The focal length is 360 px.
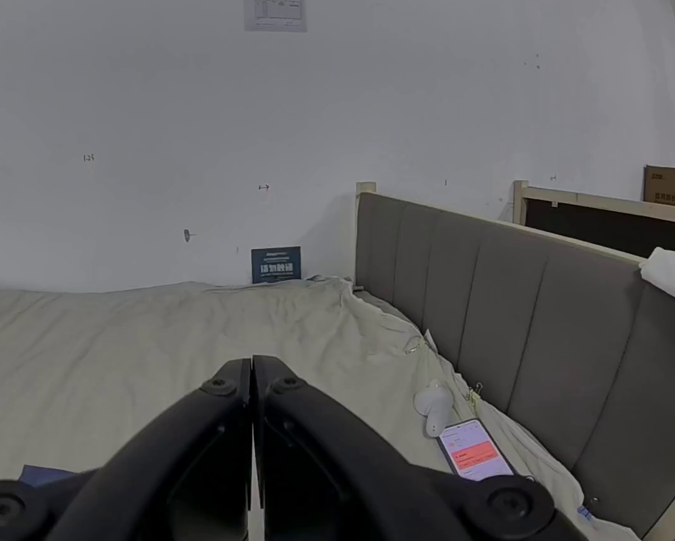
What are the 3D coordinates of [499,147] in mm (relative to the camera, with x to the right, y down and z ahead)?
(737, -501, 1446)

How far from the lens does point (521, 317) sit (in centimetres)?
51.7

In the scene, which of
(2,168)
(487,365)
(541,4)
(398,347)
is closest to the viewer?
(487,365)

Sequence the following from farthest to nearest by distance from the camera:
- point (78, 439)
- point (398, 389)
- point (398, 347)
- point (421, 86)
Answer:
point (421, 86)
point (398, 347)
point (398, 389)
point (78, 439)

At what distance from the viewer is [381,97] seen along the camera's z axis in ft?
3.986

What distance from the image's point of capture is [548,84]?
1.462 metres

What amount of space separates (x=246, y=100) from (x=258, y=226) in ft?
1.429

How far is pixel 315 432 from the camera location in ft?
0.245

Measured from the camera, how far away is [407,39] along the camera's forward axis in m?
1.184

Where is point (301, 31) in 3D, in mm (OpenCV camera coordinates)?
(-94, -825, 1054)

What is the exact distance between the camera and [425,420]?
57.1 cm

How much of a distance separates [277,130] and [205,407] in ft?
3.862

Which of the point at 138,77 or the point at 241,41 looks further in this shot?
the point at 241,41

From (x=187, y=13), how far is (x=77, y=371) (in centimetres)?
113.5

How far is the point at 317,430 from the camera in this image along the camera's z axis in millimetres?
75

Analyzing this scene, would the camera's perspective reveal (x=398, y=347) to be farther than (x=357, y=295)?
No

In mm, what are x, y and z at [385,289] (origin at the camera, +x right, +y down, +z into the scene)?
(133, 53, 992)

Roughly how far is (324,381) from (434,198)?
968mm

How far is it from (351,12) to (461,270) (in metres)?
1.033

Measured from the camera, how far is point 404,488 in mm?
59

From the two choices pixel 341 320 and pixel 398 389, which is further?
pixel 341 320

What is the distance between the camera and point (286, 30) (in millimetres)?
1037

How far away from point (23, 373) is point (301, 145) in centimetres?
106.1
